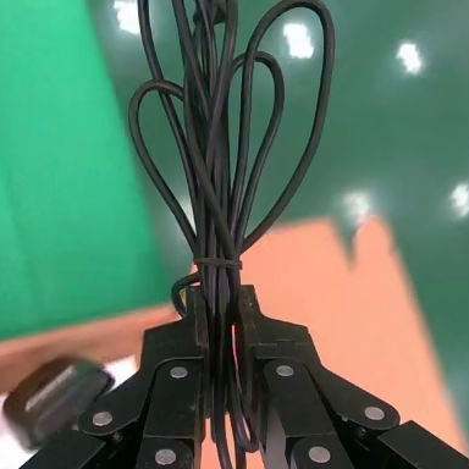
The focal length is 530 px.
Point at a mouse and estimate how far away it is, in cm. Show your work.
Location: (55, 397)
Opposite edges: (11, 429), (99, 363)
Size in the image = √((99 − 11)² + (429 − 363)²) = 110 px
Physical size ≈ 6.4 cm
Distance = focal length × physical size ÷ size in the image = 530 × 6.4 ÷ 110 = 30.8 cm
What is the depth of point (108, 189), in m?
0.43
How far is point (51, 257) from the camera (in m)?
0.39
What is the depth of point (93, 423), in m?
0.10
